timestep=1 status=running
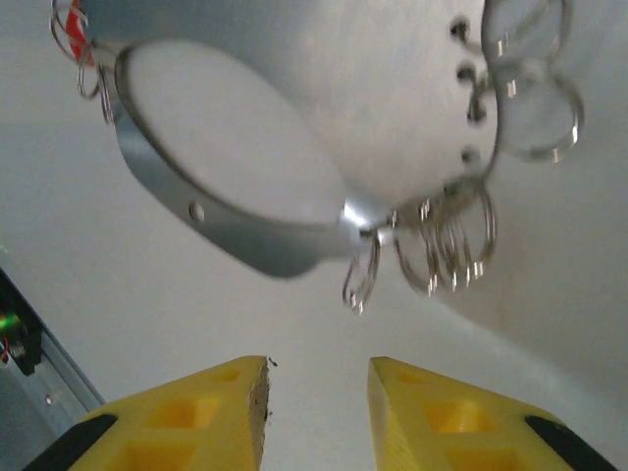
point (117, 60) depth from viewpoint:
16.2 cm
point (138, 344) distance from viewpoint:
22.0 cm
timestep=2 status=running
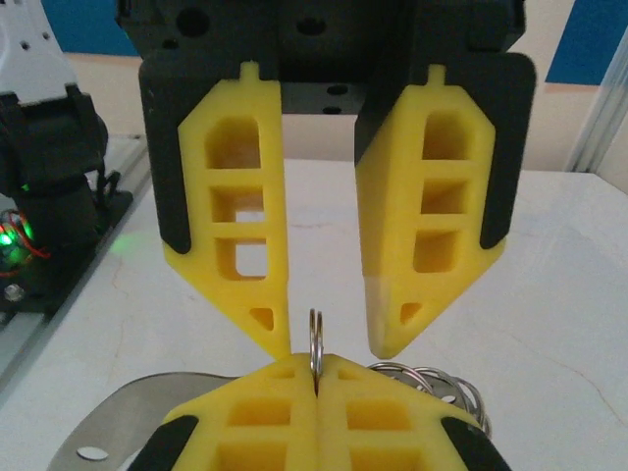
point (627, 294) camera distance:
38.1 cm
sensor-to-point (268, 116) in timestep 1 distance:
12.6 cm
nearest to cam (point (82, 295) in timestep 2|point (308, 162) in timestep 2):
point (82, 295) in timestep 2
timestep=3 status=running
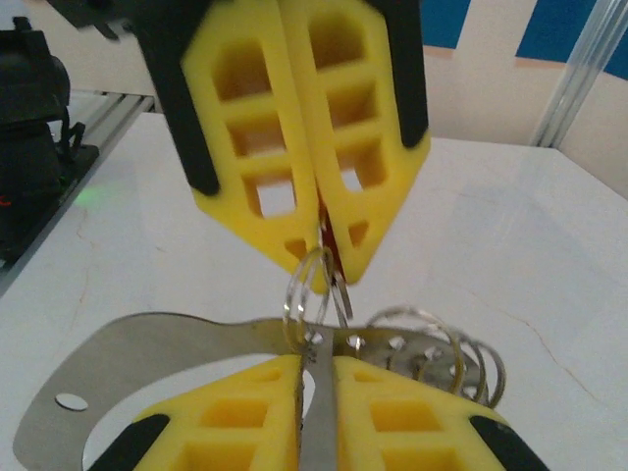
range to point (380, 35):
7.5 cm
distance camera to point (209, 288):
30.7 cm
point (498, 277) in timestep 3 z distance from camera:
36.5 cm
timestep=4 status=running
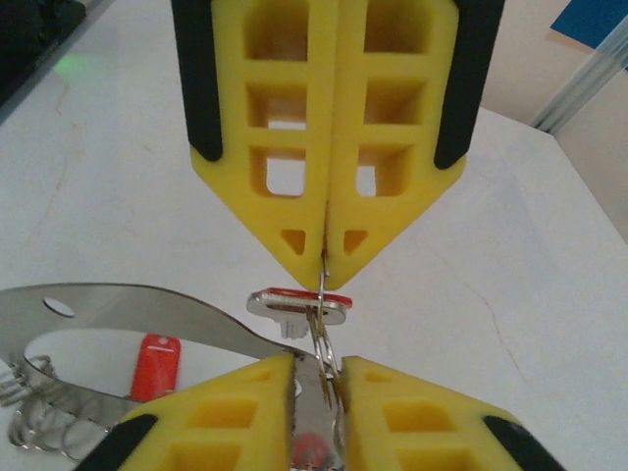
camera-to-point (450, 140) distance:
6.8 cm
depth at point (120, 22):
41.1 cm
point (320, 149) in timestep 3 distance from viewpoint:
8.1 cm
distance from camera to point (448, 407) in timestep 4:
6.7 cm
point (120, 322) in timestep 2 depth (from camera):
30.8 cm
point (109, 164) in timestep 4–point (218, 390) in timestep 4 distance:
26.7 cm
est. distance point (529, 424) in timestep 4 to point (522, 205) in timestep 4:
28.9 cm
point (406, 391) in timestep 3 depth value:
7.2 cm
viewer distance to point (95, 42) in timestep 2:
56.6 cm
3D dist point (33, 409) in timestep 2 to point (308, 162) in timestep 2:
46.4 cm
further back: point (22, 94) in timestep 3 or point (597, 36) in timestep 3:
point (597, 36) in timestep 3
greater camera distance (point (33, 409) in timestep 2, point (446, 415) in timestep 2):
point (33, 409) in timestep 2
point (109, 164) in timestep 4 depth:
28.8 cm
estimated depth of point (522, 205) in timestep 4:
48.3 cm
